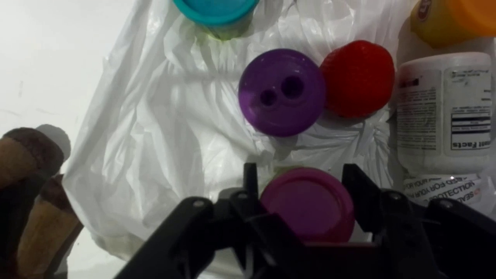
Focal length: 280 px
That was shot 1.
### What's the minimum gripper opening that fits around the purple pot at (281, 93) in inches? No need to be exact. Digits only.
2

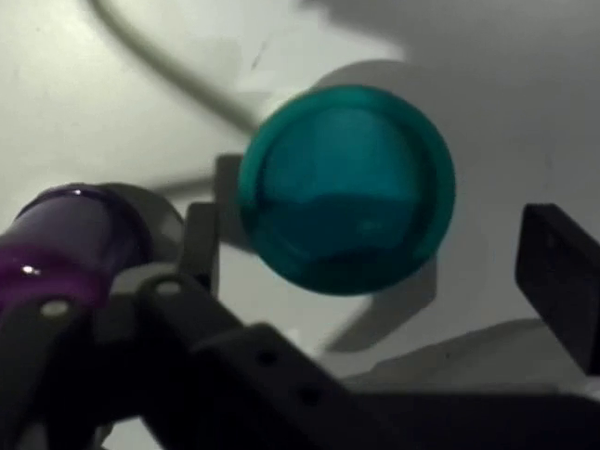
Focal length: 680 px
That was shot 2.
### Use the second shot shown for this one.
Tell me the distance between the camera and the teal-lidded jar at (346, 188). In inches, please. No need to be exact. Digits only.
6

